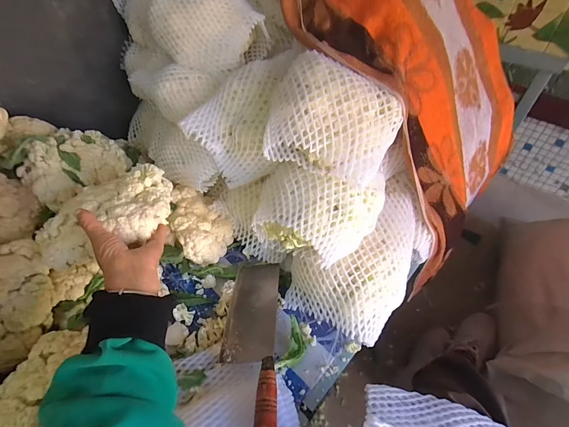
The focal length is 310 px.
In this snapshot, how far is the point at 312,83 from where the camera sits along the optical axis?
0.45 meters

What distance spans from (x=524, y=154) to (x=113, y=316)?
1.62 m

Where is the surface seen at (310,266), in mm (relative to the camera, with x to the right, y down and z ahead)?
(43, 89, 515)

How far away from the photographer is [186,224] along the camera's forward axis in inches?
21.83

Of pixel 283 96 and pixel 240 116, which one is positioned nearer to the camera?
pixel 283 96

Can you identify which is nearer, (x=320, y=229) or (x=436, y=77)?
(x=320, y=229)

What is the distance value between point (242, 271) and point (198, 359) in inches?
6.50

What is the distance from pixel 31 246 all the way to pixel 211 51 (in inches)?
16.80

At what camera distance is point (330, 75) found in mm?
448

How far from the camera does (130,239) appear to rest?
423mm

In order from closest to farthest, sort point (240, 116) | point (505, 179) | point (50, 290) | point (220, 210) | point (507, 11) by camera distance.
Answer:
point (50, 290) < point (240, 116) < point (220, 210) < point (507, 11) < point (505, 179)

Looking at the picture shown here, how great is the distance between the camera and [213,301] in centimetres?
57.2

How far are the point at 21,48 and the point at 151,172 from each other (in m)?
0.46

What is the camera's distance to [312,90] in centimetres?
44.4

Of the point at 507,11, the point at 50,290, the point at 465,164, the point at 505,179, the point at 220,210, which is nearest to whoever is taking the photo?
the point at 50,290

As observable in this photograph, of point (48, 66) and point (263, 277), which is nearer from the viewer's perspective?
point (263, 277)

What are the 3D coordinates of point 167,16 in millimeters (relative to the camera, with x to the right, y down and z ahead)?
(-213, -360, 563)

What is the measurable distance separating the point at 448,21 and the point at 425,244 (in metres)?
0.44

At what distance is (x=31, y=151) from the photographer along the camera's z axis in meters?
0.53

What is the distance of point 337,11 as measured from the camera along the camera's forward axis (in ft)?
1.79

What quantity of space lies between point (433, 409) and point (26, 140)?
782mm

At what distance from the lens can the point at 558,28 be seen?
101.6 cm

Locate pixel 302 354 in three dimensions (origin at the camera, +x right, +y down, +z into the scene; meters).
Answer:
(0.029, 0.227, 0.496)
